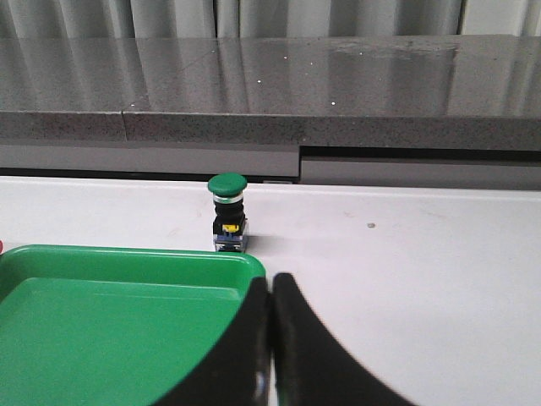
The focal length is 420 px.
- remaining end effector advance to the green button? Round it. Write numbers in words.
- eleven inches
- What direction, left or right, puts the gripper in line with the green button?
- left
